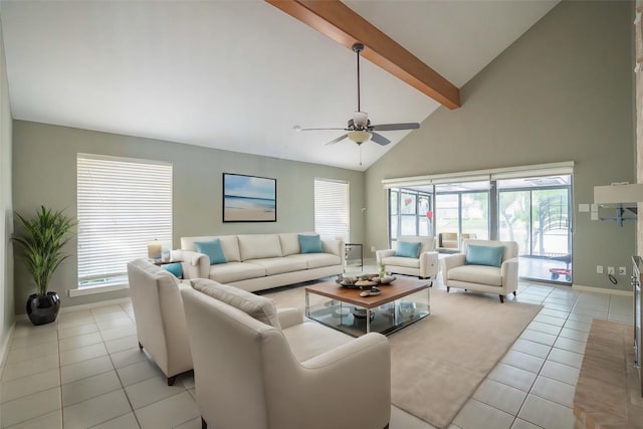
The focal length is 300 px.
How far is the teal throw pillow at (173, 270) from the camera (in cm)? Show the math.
Endpoints: (161, 267), (182, 267)
Physical size ≈ 30.4 cm
Size in the image = 182 − 161 = 21 px
Depth = focal length × physical size / size in the image = 300 × 30.4 / 21 = 434.3 cm
